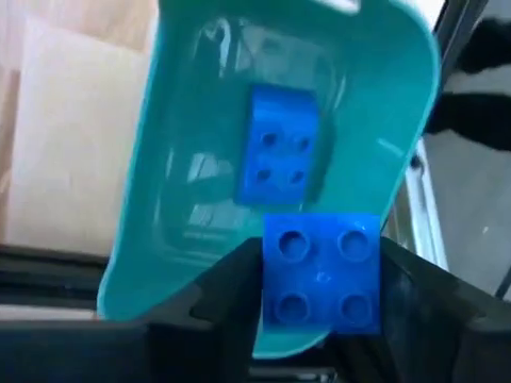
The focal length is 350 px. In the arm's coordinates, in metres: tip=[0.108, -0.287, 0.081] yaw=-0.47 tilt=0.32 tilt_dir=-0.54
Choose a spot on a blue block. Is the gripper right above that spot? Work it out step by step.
Blue block: at (322, 275)
Where the gripper would land: (320, 254)
Offset right in the picture ≈ -0.008 m
Offset up in the picture ≈ 0.006 m (measured parallel to the ground, though from here the point appears below the landing spot)
Picture right, in the arm's axes = (cos(yaw), sin(yaw)) = (cos(-0.47), sin(-0.47)) = (0.892, -0.453)
Picture up, in the arm's axes = (-sin(yaw), cos(yaw)) = (0.453, 0.892)
Move = offset right × picture right + offset up × picture up = -0.008 × (0.892, -0.453) + 0.006 × (0.453, 0.892) = (-0.004, 0.009) m
New position = tip + move = (0.108, -0.287) + (-0.004, 0.009) = (0.104, -0.278) m
Distance to move = √((-0.004)² + 0.009²) = 0.010 m
Lined up (within 0.02 m)? 0.010 < 0.02, so yes
